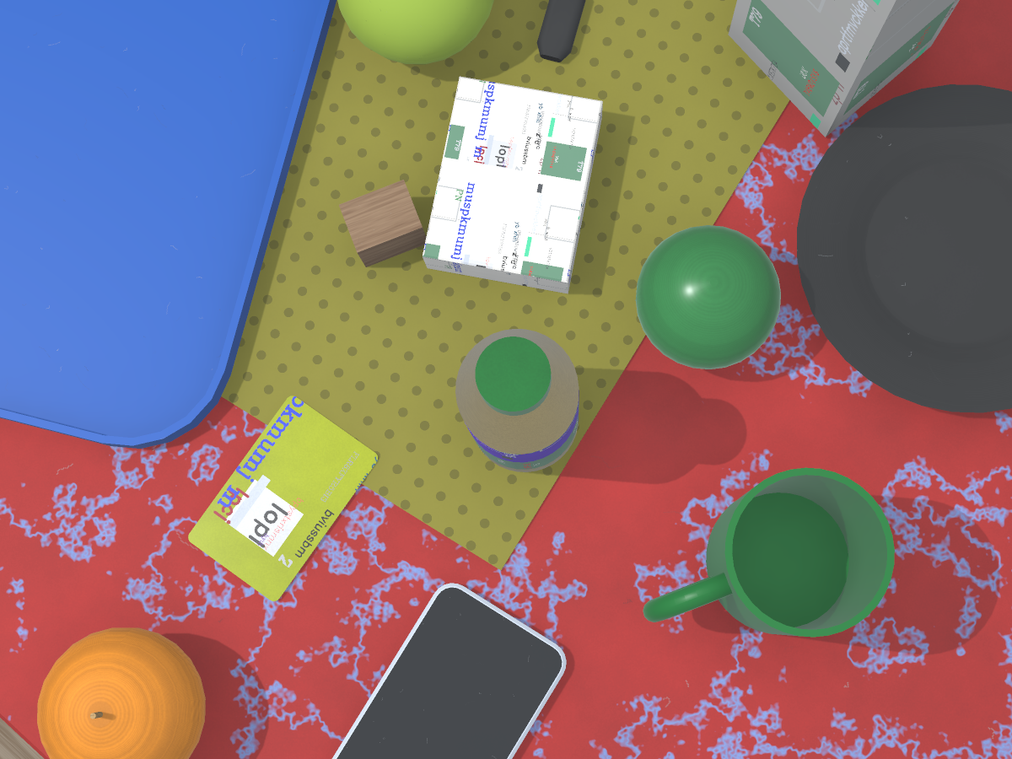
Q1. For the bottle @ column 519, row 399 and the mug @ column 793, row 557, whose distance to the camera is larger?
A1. the mug

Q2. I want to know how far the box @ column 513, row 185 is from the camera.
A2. 30 inches

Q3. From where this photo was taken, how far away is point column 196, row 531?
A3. 30 inches

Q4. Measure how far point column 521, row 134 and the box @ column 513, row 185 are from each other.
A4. 1 inch

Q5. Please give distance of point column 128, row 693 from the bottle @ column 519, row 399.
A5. 9 inches

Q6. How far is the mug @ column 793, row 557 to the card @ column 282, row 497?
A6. 10 inches

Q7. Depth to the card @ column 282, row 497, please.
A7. 30 inches

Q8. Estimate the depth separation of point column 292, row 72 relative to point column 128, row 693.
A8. 4 inches

